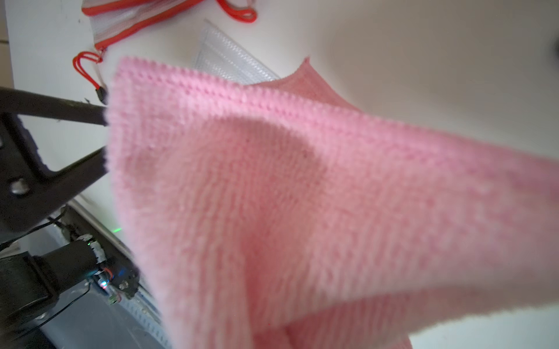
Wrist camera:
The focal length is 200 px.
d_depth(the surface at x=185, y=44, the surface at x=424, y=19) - 62 mm.
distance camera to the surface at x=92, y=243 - 336 mm.
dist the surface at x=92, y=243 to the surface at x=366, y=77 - 466 mm.
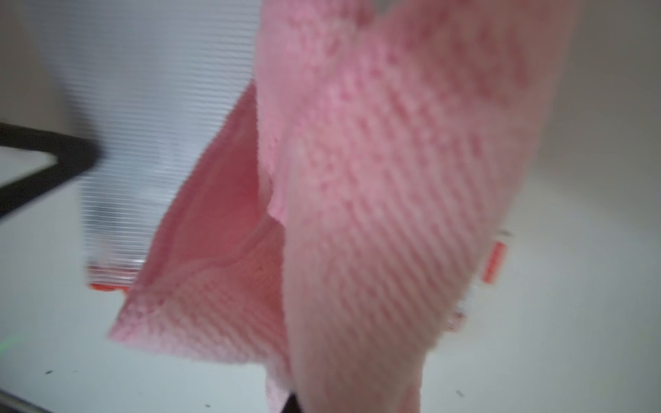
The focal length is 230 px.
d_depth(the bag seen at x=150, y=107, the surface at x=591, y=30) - 28 mm.
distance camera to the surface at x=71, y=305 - 186 mm.
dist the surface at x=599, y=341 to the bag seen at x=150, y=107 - 290 mm.
